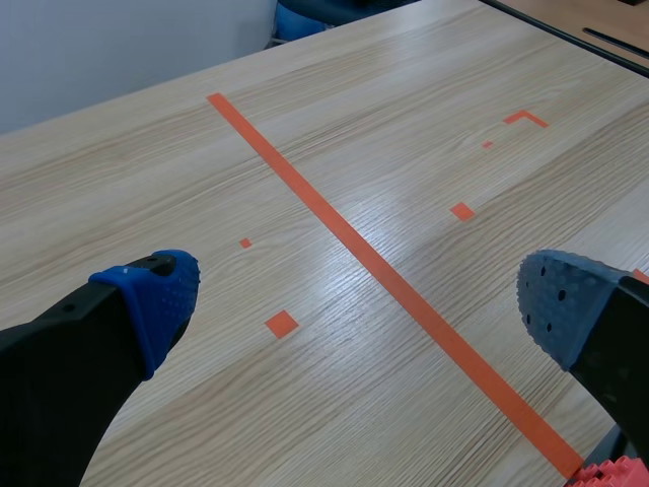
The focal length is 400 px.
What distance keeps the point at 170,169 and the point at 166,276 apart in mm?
364

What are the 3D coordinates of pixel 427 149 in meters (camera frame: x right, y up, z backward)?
(0.115, 0.117, -0.459)

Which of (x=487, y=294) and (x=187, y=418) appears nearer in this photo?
(x=187, y=418)

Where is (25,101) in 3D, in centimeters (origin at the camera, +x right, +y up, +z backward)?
(-67.7, 33.6, -88.4)

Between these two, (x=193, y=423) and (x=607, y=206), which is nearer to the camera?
(x=193, y=423)

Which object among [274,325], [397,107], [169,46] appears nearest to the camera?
[274,325]

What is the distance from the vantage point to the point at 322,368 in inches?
11.89

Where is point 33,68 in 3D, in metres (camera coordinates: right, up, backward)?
(-0.650, 0.405, -0.872)

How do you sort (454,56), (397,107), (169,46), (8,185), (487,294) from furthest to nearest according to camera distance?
(169,46)
(454,56)
(397,107)
(8,185)
(487,294)

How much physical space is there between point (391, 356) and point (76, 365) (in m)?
0.263

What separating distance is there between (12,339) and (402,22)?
723 mm

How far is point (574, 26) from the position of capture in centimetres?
65.3

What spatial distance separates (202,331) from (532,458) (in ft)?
0.843

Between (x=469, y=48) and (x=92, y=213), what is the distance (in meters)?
0.565

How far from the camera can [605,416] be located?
0.286m

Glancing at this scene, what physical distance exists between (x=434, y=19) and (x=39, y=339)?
2.457 ft

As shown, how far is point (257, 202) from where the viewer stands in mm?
401

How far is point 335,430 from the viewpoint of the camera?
276 millimetres

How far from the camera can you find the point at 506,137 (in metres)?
0.477

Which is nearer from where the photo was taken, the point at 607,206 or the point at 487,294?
the point at 487,294

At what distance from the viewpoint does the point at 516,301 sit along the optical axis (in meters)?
0.341

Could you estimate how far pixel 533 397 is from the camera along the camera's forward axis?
0.963 feet

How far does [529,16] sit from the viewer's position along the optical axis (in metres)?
0.671
